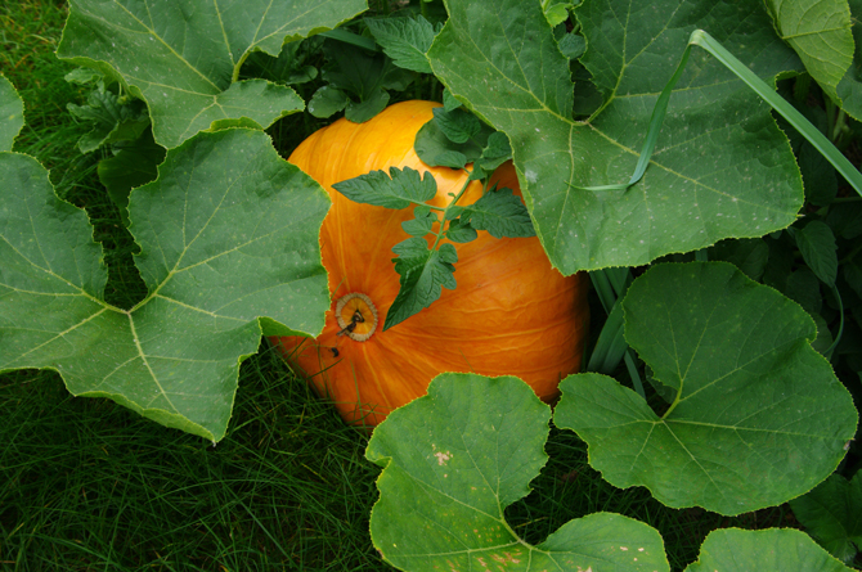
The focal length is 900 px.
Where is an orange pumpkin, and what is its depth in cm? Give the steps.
Location: (461, 320)
Endpoints: (293, 153), (546, 400)
Size in pixels = sqrt((546 - 293)^2 + (400 - 153)^2) = 354 px
Physical size: about 33.0 cm
Depth = focal length * physical size / size in pixels = 900 * 33.0 / 354 = 83.9 cm
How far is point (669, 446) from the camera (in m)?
0.78
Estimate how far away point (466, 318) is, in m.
0.82
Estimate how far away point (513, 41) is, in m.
0.72
